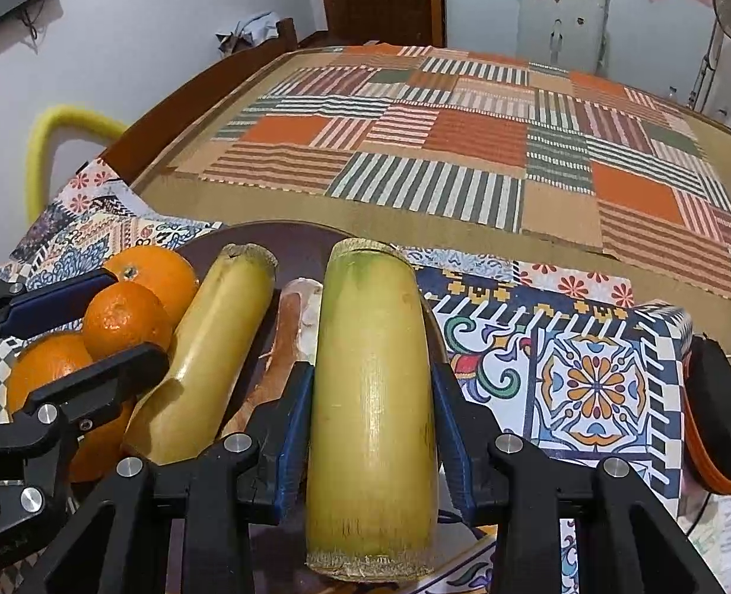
> Checking: how far is the spot at (195, 104) from my camera right now? Tell me briefly.
I'd estimate 77.3 centimeters.
> Checking: how far is the spot at (509, 44) from my camera right now? Tell me briefly.
I'd estimate 144.1 centimeters.
> Checking: how far is the spot at (350, 113) from my camera right now? Tell me briefly.
I'd estimate 70.5 centimeters.
> Checking: how far is the spot at (406, 440) from my camera right now? Tell me briefly.
I'd estimate 9.2 centimeters.
> Checking: how far is the spot at (391, 362) from my camera right now? Tell me briefly.
I'd estimate 10.5 centimeters.
> Checking: how far is the spot at (565, 270) from my camera right now? Tell me briefly.
I'd estimate 41.8 centimeters.
